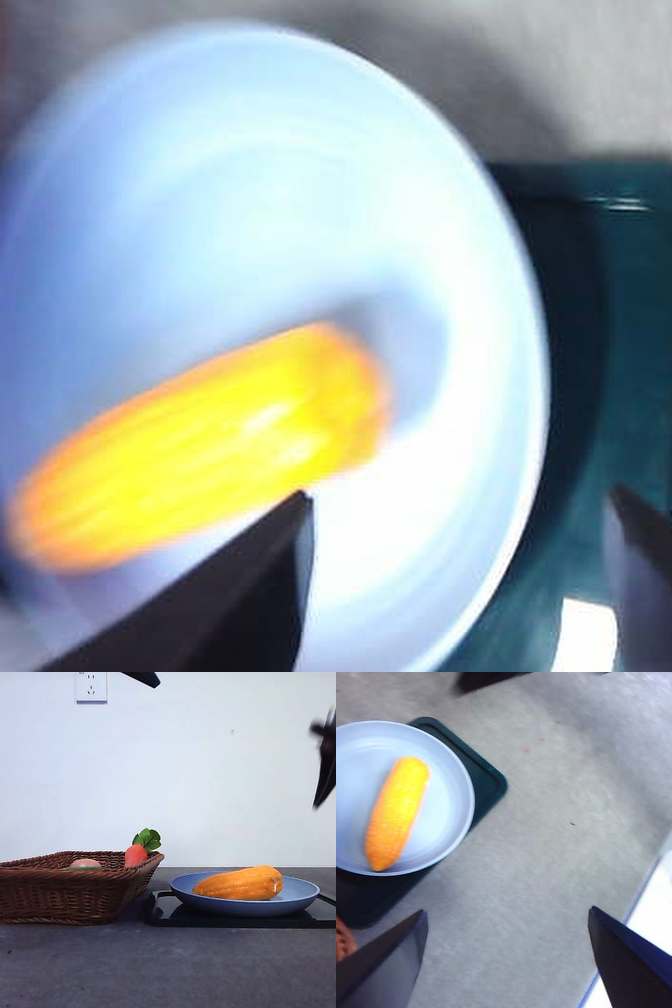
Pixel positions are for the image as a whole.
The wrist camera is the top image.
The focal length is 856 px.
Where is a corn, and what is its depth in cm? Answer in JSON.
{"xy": [206, 442], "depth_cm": 23.0}
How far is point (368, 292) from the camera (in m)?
0.258
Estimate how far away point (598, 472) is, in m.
0.234
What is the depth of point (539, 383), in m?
0.214
